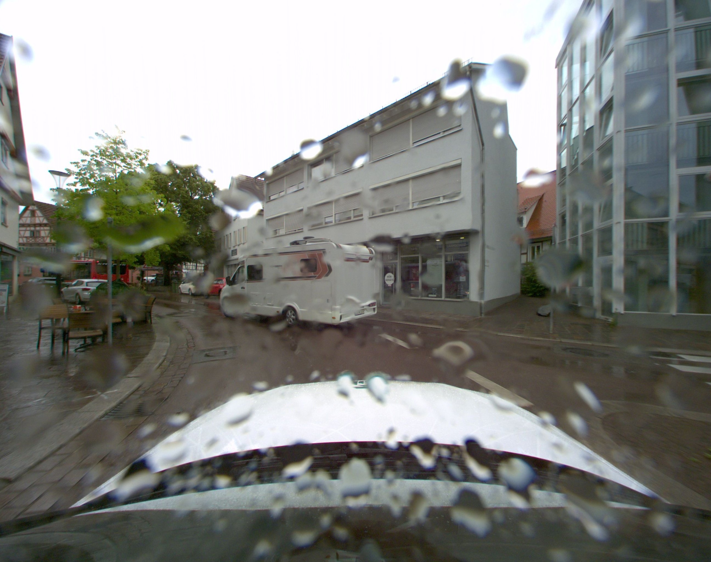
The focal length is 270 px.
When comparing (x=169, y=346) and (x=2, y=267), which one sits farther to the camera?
(x=2, y=267)

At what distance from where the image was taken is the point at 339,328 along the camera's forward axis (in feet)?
25.1

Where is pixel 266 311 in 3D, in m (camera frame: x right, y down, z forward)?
(-3.29, 1.09, 9.33)

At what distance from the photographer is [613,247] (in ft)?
28.9

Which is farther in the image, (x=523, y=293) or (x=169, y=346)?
(x=523, y=293)

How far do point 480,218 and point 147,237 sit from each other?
1275 cm

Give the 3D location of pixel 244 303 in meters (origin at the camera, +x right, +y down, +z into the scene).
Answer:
(-4.40, 0.89, 10.11)

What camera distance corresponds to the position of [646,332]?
8394 mm

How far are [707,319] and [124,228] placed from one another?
18.9 metres

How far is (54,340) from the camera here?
6197 mm

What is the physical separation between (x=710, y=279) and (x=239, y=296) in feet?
52.9

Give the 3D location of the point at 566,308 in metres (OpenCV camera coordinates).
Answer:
(9.40, 1.33, 12.16)

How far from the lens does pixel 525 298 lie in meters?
16.3

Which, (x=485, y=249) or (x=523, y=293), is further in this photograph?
(x=523, y=293)

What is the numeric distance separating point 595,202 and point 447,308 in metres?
6.68

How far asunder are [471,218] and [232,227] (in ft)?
78.3

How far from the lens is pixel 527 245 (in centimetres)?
2077

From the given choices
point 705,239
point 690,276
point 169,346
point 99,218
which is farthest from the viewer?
point 690,276

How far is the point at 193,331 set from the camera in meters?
7.92

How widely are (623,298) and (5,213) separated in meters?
29.2

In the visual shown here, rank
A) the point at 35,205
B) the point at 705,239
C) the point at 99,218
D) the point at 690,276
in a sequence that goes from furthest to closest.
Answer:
the point at 35,205 → the point at 690,276 → the point at 705,239 → the point at 99,218

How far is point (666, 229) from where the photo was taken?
10.3m

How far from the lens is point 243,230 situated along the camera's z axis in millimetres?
24318
